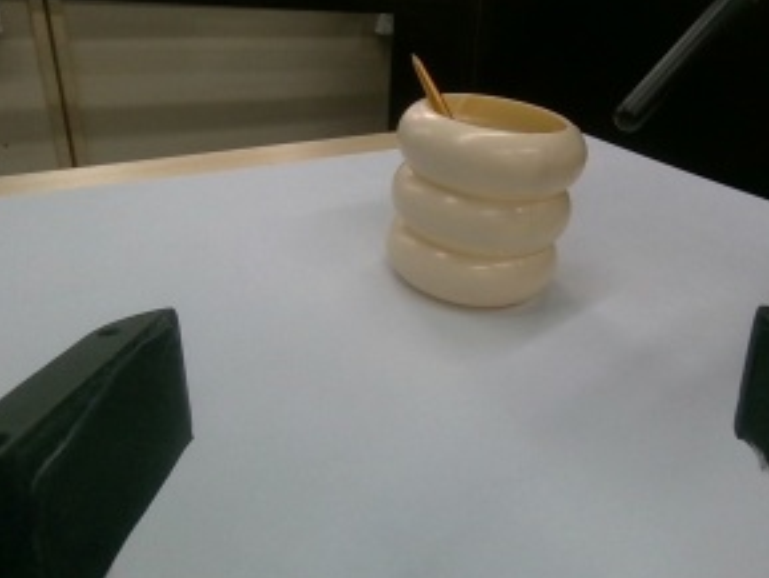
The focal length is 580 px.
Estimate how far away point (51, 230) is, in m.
0.34
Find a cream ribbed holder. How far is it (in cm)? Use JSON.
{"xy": [493, 166], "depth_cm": 27.8}
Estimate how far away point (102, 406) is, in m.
0.07
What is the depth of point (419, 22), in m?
1.41
